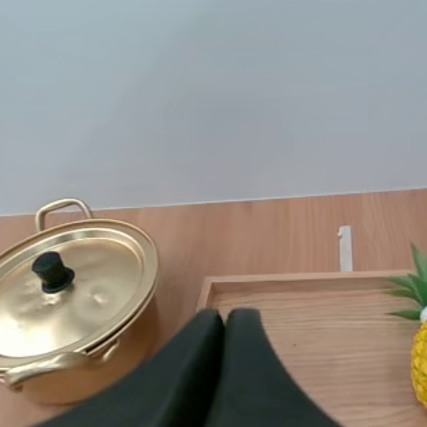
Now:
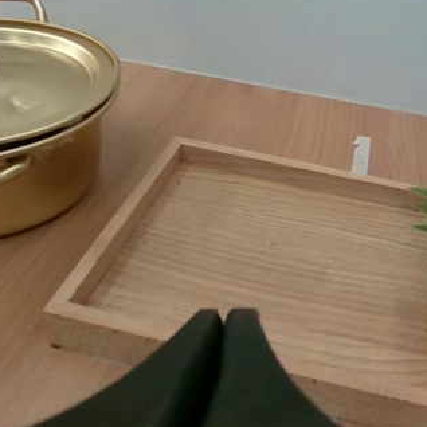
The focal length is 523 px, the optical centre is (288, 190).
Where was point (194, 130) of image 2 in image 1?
[216, 258]
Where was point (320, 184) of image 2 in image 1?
[318, 286]
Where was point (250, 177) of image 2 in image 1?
[267, 293]
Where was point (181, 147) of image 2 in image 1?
[212, 284]
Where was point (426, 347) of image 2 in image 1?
[411, 399]
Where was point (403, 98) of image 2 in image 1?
[369, 182]
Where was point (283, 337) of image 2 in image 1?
hidden
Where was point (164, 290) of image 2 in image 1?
hidden
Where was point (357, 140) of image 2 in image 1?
[340, 231]
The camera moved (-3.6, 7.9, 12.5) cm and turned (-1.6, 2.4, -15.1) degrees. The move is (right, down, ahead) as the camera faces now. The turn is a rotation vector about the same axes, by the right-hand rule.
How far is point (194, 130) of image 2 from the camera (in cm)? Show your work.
Same point in image 1: (216, 258)
Lens distortion: small
Without the rotation = (216, 258) rotated by (1.6, -2.4, 15.1) degrees = (181, 220)
Shift in y = 220 - 130 = 90 px
Pixels from centre = 220 - 190 = 30 px
Depth = (focal length × move down - pixels from centre × move ahead) / shift = (523 × 7.9 - 30 × 12.5) / 90 = (4131.7 - 375) / 90 = 3756.7 / 90 = 41.7 cm
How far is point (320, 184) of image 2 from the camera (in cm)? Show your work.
Same point in image 1: (318, 286)
Lens distortion: small
Without the rotation = (318, 286) rotated by (1.6, -2.4, 15.1) degrees = (272, 273)
Shift in y = 273 - 184 = 89 px
Pixels from centre = 273 - 190 = 83 px
Depth = (focal length × move down - pixels from centre × move ahead) / shift = (523 × 7.9 - 83 × 12.5) / 89 = (4131.7 - 1037.5) / 89 = 3094.2 / 89 = 34.8 cm
